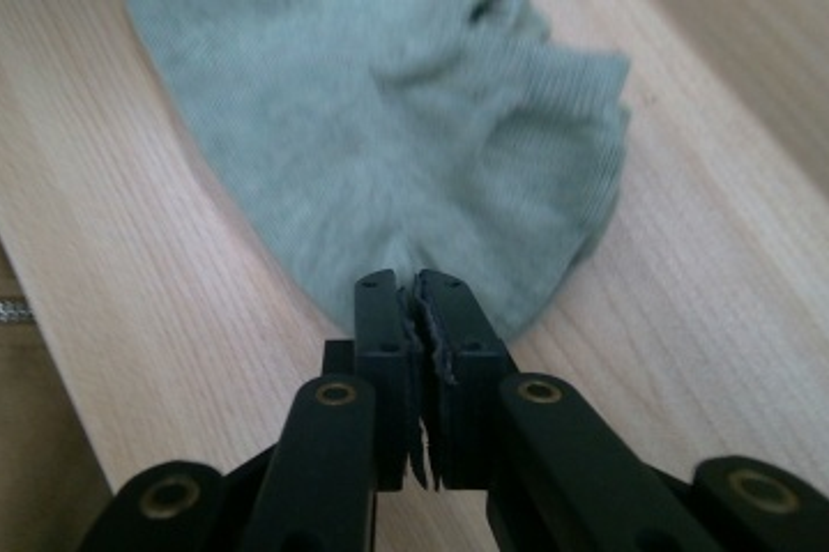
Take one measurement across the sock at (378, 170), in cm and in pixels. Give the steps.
Actual span ≈ 9.4 cm
Opposite edges: (215, 170), (620, 170)
Span in the image = 620 - 215 = 405 px
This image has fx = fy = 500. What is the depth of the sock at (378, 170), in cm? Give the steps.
Depth = focal length · actual span / span in the image = 500 · 9.4 / 405 = 11.6 cm
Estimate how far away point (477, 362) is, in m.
0.065
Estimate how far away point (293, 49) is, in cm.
11.8
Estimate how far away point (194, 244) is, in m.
0.129
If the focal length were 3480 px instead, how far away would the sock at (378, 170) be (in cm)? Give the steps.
Depth = focal length · actual span / span in the image = 3480 · 9.4 / 405 = 80.8 cm
